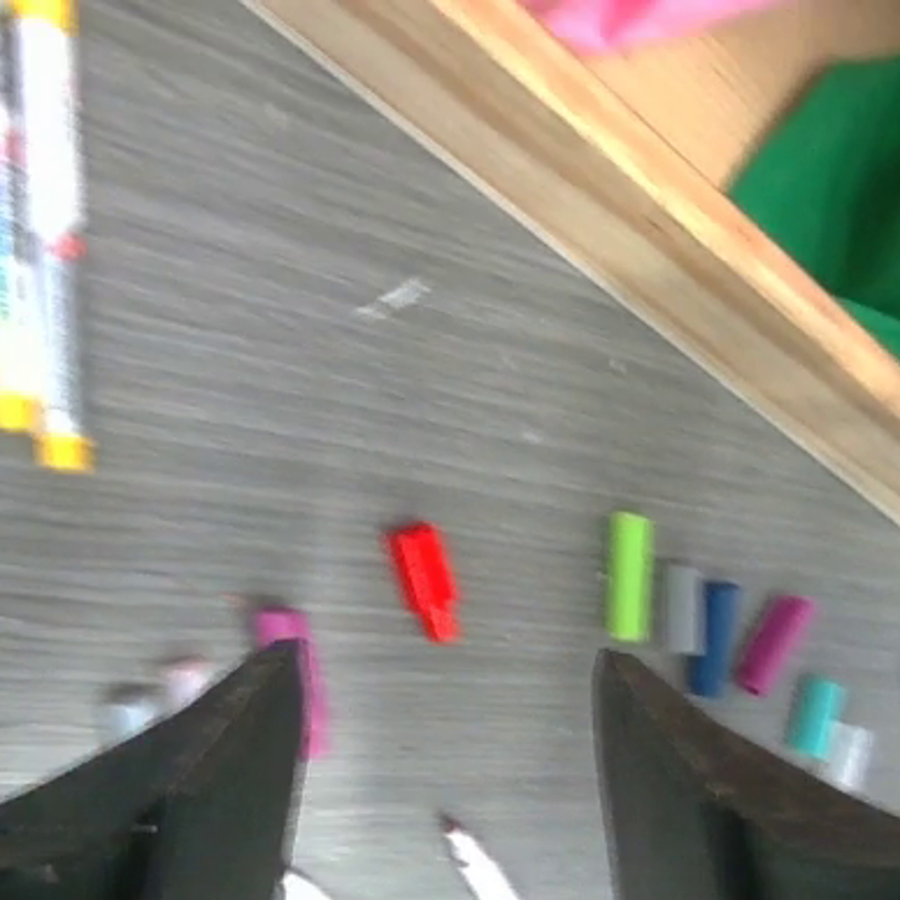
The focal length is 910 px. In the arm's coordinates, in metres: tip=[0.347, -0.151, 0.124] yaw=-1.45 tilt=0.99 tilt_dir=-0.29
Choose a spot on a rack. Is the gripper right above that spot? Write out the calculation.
Rack: pixel (694, 259)
Going straight down, the gripper lands at: (238, 620)
Error right in the image: about 0.117 m
Error up in the image: about 0.103 m
Image right, in the arm's axes = (cos(yaw), sin(yaw)) = (cos(-1.45), sin(-1.45)) = (0.121, -0.993)
Image up, in the arm's axes = (-sin(yaw), cos(yaw)) = (0.993, 0.121)
Move = error right * image right + error up * image up = 0.117 * (0.121, -0.993) + 0.103 * (0.993, 0.121) = (0.116, -0.104) m
New position = tip + move = (0.347, -0.151) + (0.116, -0.104) = (0.463, -0.255) m
Length of the move = sqrt(0.116^2 + (-0.104)^2) = 0.156 m
Lined up (within 0.02 m)? 0.156 >= 0.02, so no
